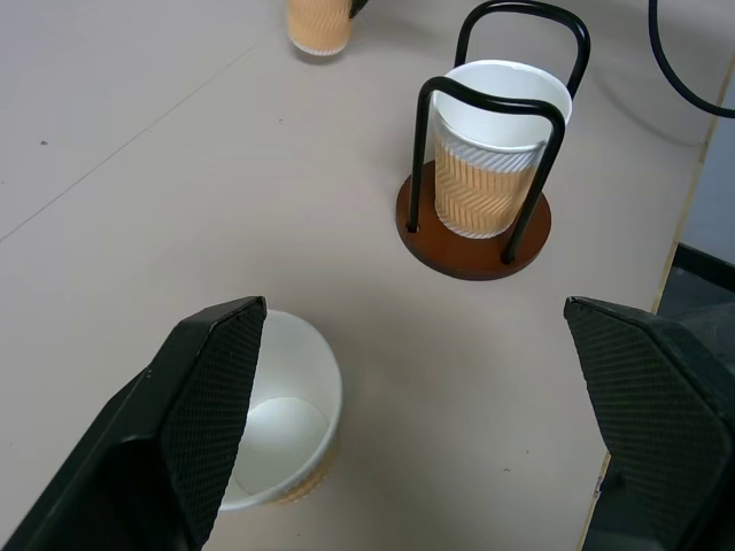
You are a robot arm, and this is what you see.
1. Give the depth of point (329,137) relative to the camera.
roughly 0.363 metres
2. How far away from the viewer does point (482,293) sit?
roughly 0.287 metres
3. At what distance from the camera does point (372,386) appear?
roughly 0.258 metres
